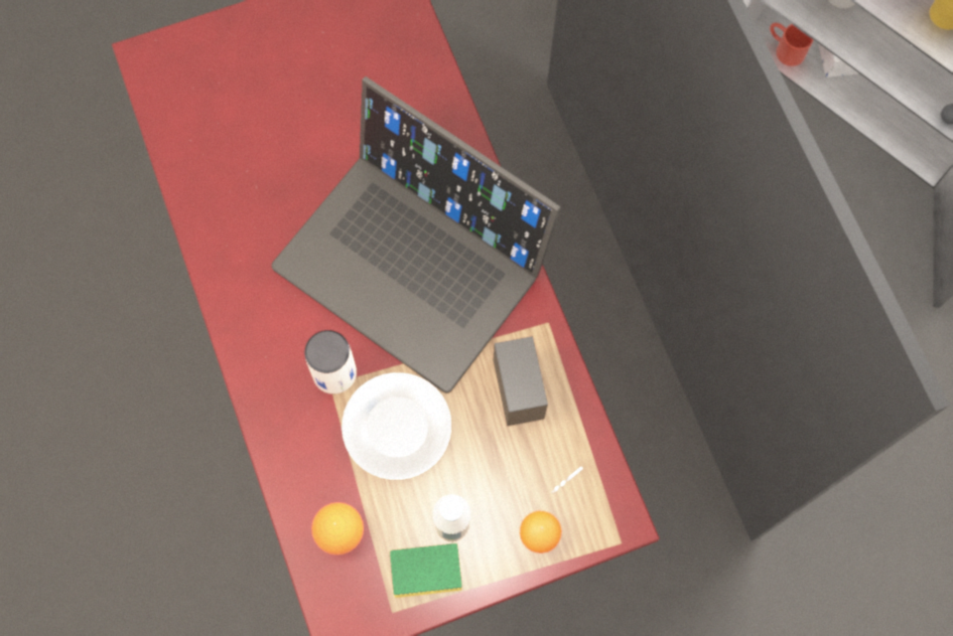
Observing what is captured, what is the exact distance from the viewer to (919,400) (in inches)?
64.31

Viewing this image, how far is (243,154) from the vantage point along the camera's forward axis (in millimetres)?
2105

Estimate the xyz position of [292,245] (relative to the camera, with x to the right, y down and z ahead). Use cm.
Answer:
(-29.0, -11.3, 204.3)

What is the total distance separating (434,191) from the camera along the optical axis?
202.0 cm

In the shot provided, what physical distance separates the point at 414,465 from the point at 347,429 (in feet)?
0.375

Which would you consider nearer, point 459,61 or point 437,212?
point 437,212

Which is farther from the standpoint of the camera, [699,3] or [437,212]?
[437,212]

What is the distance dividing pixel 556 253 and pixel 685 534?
0.655m

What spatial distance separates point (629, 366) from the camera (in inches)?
107.78

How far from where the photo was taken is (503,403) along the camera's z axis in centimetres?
194.6

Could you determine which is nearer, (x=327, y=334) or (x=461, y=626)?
(x=327, y=334)

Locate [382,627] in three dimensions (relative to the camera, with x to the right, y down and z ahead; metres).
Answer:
(-0.135, 0.446, 1.874)

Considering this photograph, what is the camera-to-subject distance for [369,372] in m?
1.993

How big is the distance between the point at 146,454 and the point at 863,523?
147.0 centimetres

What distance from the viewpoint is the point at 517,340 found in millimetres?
1915

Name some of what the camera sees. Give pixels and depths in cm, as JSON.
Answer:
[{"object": "sponge", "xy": [426, 569], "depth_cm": 186.1}, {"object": "laptop", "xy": [421, 242], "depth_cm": 204.7}]

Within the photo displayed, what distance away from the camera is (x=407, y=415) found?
1.968m

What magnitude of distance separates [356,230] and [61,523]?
40.42 inches
